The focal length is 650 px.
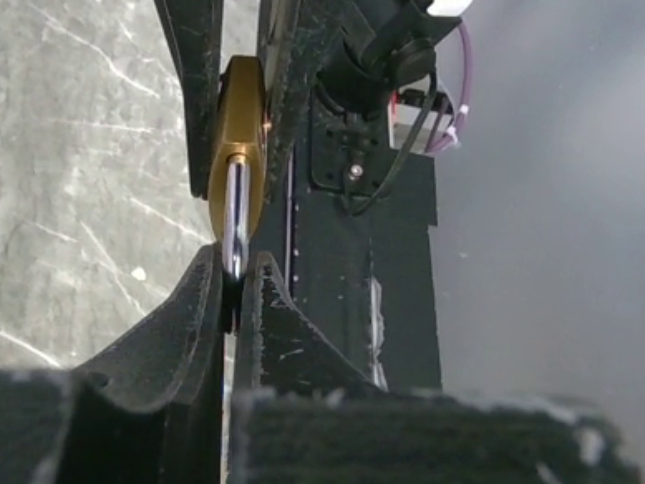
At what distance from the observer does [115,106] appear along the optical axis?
0.490 m

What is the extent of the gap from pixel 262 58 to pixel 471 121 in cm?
46.6

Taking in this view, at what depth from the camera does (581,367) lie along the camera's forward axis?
1.791 feet

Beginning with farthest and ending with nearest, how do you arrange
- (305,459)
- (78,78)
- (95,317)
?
(78,78) → (95,317) → (305,459)

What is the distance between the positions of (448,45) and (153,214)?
34.3cm

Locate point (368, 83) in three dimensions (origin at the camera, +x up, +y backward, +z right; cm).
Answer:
(12.5, -50.8, 3.6)

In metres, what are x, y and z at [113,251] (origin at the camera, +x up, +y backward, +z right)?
(-0.006, -0.450, -0.148)

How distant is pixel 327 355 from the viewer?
88mm

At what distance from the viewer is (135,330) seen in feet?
0.311

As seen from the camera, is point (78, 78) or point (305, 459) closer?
point (305, 459)

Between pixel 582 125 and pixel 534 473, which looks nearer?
pixel 534 473

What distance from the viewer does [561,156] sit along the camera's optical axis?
2.059 ft

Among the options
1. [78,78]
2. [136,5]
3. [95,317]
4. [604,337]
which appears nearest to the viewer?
[95,317]

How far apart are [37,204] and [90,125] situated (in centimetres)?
7.6

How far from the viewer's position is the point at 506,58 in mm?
653

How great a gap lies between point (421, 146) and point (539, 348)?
19.1cm

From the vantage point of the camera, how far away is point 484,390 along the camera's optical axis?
0.507 metres

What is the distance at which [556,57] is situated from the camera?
680 mm

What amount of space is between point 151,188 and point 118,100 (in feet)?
0.262

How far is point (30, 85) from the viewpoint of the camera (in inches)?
18.57

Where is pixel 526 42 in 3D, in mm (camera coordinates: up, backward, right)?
(207, -673, 210)

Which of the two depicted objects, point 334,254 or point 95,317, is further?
point 334,254

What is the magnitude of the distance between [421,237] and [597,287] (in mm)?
168
